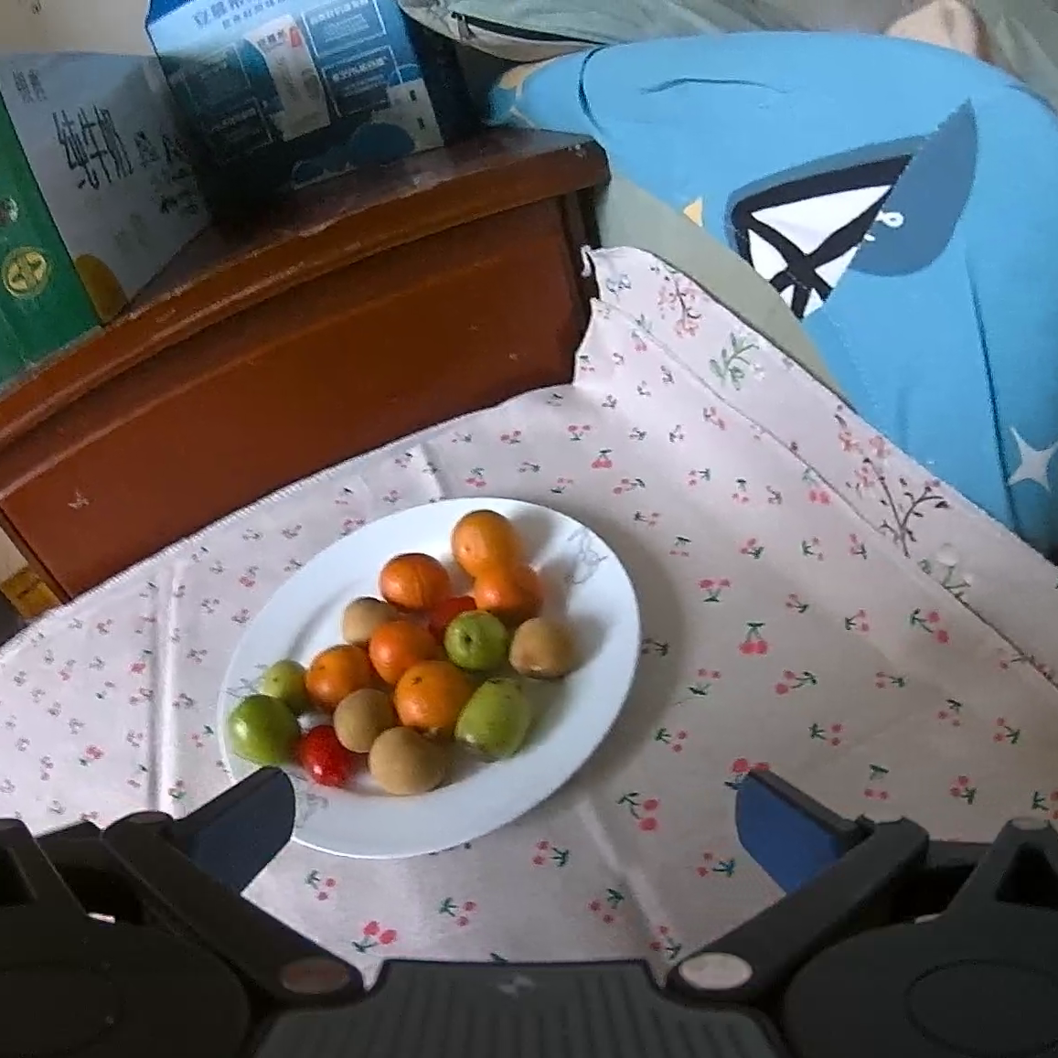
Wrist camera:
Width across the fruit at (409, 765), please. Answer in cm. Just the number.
3.1
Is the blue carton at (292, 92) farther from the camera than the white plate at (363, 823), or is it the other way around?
blue carton
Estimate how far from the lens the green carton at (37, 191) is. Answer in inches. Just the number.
10.0
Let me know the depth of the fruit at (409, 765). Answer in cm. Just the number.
25.9
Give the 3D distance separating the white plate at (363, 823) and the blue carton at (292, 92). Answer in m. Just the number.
0.577
